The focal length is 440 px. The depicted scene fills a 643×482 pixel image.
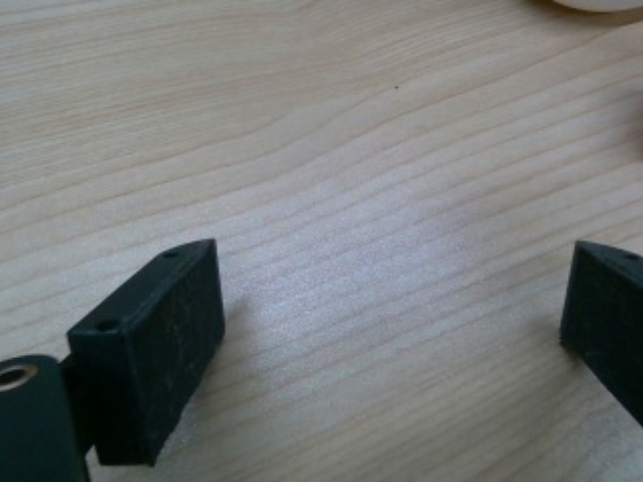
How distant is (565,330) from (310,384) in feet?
0.19

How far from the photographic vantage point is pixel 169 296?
7.2 centimetres

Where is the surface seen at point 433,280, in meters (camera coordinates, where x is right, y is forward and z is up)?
(0.027, 0.106, -0.010)

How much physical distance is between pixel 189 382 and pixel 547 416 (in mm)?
73

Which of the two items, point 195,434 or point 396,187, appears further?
point 396,187

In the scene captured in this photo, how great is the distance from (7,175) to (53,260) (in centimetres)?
3.4

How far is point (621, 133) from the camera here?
124mm

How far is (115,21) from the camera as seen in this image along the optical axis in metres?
0.16

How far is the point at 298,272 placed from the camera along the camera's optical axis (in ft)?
0.36

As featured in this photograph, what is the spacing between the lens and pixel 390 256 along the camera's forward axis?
0.358 ft

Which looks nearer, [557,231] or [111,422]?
[111,422]

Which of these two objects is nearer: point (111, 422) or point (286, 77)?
point (111, 422)

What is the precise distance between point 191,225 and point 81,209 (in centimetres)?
3.1

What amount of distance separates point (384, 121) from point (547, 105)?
0.05 metres

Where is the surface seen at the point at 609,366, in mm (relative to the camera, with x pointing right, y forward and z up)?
(52, 74, -22)

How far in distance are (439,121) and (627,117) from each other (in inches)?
2.30

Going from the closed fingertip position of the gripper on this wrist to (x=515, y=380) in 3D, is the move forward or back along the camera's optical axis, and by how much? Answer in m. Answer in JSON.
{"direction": "back", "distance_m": 0.020}

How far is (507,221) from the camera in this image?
0.11m

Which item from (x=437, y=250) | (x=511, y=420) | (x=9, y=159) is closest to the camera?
(x=511, y=420)

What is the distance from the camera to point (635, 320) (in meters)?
0.07

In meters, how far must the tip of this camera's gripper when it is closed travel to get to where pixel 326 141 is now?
0.04

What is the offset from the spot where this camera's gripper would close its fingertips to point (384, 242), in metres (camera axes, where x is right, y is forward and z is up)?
(-0.001, -0.001, 0.007)

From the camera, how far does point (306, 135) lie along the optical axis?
5.11 inches

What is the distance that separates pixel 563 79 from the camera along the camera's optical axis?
136mm

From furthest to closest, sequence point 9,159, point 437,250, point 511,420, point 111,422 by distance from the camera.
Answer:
1. point 9,159
2. point 437,250
3. point 511,420
4. point 111,422

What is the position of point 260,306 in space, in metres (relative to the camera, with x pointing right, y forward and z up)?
(-0.014, 0.105, -0.016)

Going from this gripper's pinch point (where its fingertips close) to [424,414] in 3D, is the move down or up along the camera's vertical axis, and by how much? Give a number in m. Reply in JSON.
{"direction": "down", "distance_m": 0.029}
